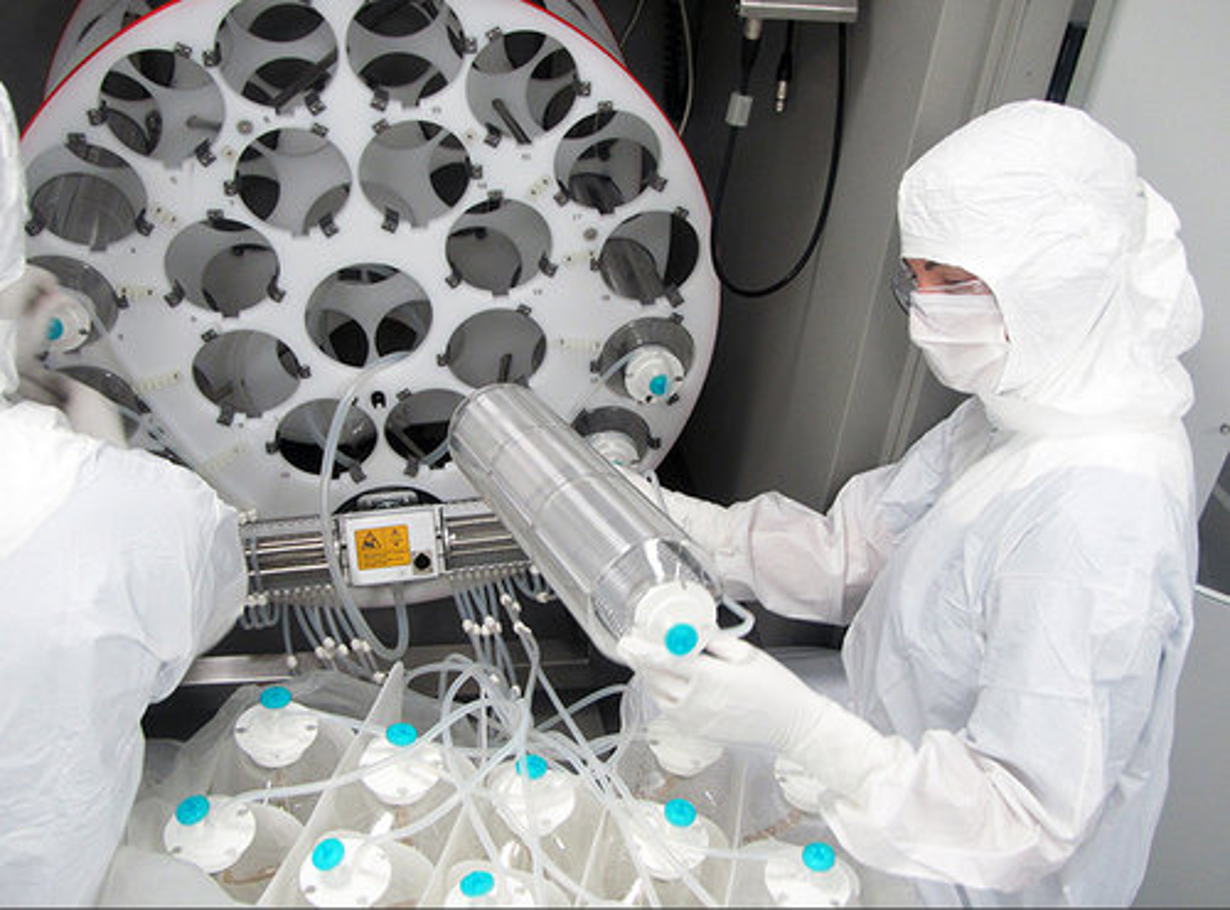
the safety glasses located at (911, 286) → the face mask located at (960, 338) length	82 millimetres
